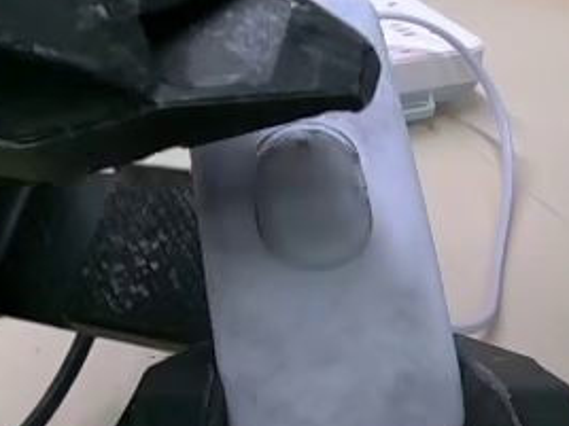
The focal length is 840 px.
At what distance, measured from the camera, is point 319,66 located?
0.081 metres

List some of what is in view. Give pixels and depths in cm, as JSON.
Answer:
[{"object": "white switch", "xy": [325, 299], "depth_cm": 8.9}]

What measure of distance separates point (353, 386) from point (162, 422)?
0.022m

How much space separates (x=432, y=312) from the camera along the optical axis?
8.9 centimetres

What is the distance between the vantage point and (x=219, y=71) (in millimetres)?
77

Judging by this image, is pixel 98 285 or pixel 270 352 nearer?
pixel 270 352

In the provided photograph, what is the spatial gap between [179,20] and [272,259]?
2.7 cm

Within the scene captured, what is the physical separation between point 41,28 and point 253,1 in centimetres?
2.1

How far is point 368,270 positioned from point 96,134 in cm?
3.2

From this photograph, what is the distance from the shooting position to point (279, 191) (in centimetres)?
8.8

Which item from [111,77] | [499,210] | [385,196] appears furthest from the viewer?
[499,210]

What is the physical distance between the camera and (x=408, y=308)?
0.290ft

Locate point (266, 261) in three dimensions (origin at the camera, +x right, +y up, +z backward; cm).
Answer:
(-0.2, -0.5, -8.9)

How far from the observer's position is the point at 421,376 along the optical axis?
0.086 metres

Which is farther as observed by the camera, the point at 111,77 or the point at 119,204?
the point at 119,204

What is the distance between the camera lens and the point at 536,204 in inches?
14.55

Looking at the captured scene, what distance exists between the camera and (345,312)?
8.8cm

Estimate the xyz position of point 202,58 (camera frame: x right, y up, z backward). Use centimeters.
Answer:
(-0.7, 1.4, -7.7)
